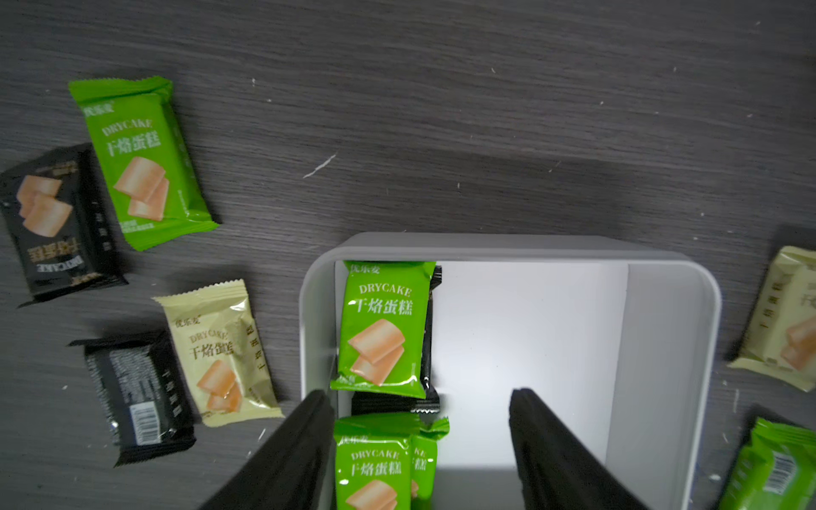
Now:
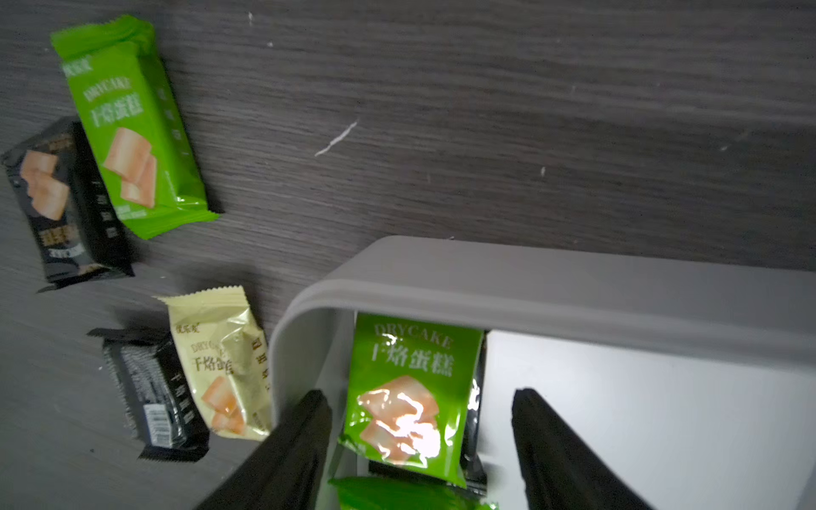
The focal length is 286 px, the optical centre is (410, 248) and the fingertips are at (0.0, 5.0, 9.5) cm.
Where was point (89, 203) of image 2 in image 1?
[89, 220]
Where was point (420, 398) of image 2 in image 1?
[392, 333]
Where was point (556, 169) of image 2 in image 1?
[465, 184]
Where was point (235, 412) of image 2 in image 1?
[231, 391]
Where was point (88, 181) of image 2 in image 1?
[89, 201]
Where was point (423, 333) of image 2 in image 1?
[391, 288]
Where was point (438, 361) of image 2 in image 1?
[402, 306]
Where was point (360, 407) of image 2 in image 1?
[350, 347]
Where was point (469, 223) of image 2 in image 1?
[415, 220]
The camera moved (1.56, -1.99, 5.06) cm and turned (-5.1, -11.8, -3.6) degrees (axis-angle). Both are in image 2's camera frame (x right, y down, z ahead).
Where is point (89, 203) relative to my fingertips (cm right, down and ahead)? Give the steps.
In image 1: (89, 220)
Lens distortion: small
With the camera's turn undone = (89, 220) rotated by (5.1, 11.8, 3.6) degrees = (198, 186)
Parallax in x = 198 − 89 = 109 px
Pixels from centre = 198 − 410 = -212 px
Depth = (focal length × move right − pixels from centre × move ahead) / parallax = (286 × 1.56 − (-212) × 5.06) / 109 = (446.16 − (-1072.72)) / 109 = 1518.88 / 109 = 13.9 cm
Right of the camera = (x − centre x) × depth / focal length = (89 − 410) × 13.9 / 286 = -15.6 cm
Down from the camera = (y − centre y) × depth / focal length = (203 − 248) × 13.9 / 286 = -2.2 cm
Offset = (right, down, depth) − fingertips = (-15.6, -2.2, 13.9) − (0.0, 5.0, 9.5) = (-15.6, -7.2, 4.4) cm
Between the fingers? no
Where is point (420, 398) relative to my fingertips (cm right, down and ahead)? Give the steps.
In image 1: (392, 333)
Lens distortion: small
With the camera's turn undone = (392, 333) rotated by (5.1, 11.8, 3.6) degrees = (446, 307)
Parallax in y = 307 − 398 = -91 px
Pixels from centre = 307 − 248 = 59 px
Depth = (focal length × move down − pixels from centre × move ahead) / parallax = (286 × (-1.99) − 59 × 5.06) / (-91) = (-569.14 − 298.54) / (-91) = -867.68 / (-91) = 9.5 cm
Right of the camera ≈ 0.3 cm
Down from the camera ≈ 4.7 cm
Offset = (right, down, depth) − fingertips = (0.3, 4.7, 9.5) − (0.0, 5.0, 9.5) = (0.3, -0.3, 0.0) cm
Between the fingers? yes
